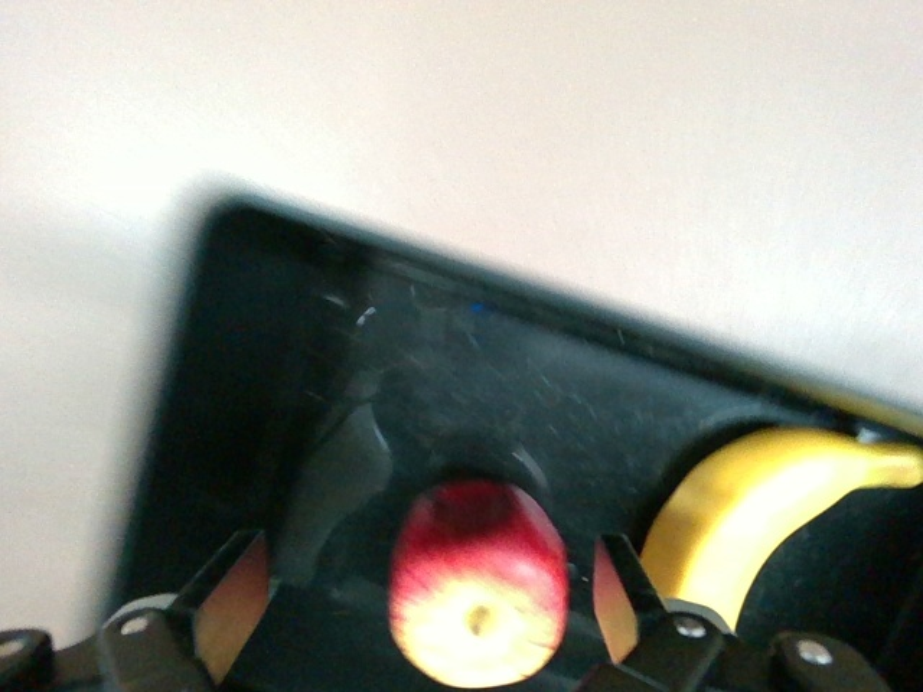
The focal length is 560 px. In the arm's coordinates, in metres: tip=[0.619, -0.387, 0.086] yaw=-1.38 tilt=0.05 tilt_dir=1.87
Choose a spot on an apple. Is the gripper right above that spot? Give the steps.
Apple: at (479, 561)
Where the gripper would land: (443, 511)
Gap right in the picture ≈ 0.013 m
Gap up in the picture ≈ -0.010 m
Picture right, in the arm's axes = (cos(yaw), sin(yaw)) = (cos(-1.38), sin(-1.38)) = (0.190, -0.982)
Picture up, in the arm's axes = (-sin(yaw), cos(yaw)) = (0.982, 0.190)
Move = gap right × picture right + gap up × picture up = 0.013 × (0.190, -0.982) + (-0.010) × (0.982, 0.190) = (-0.007, -0.015) m
Goal = tip + move = (0.619, -0.387) + (-0.007, -0.015) = (0.612, -0.402) m
Length of the move = √((-0.007)² + (-0.015)²) = 0.017 m
Lined up (within 0.02 m)? 0.017 < 0.02, so yes
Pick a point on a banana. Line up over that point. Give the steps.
Banana: at (773, 479)
Where the gripper would land: (443, 511)
Gap right in the picture ≈ 0.127 m
Gap up in the picture ≈ 0.006 m
Picture right, in the arm's axes = (cos(yaw), sin(yaw)) = (cos(-1.38), sin(-1.38)) = (0.190, -0.982)
Picture up, in the arm's axes = (-sin(yaw), cos(yaw)) = (0.982, 0.190)
Move = gap right × picture right + gap up × picture up = 0.127 × (0.190, -0.982) + 0.006 × (0.982, 0.190) = (0.030, -0.124) m
Goal = tip + move = (0.619, -0.387) + (0.030, -0.124) = (0.649, -0.511) m
Length of the move = √(0.030² + (-0.124)²) = 0.128 m
Lined up to begin with (within 0.02 m)? 0.128 ≥ 0.02, so no
